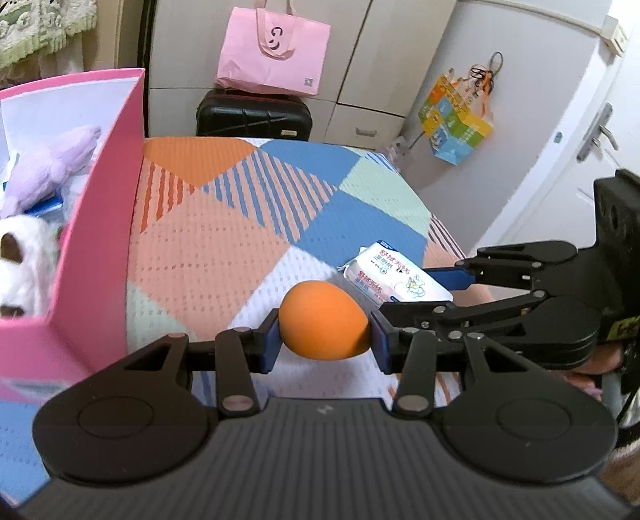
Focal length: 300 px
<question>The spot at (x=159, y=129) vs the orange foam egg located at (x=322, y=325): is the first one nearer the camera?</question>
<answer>no</answer>
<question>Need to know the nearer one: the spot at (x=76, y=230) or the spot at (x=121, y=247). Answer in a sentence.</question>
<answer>It's the spot at (x=76, y=230).</answer>
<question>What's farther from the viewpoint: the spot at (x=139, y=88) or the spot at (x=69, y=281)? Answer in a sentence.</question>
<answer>The spot at (x=139, y=88) is more distant.</answer>
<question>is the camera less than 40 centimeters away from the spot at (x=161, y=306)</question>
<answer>yes</answer>
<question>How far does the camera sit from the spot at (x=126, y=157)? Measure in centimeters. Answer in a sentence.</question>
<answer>It's about 19.0 centimeters away.</answer>
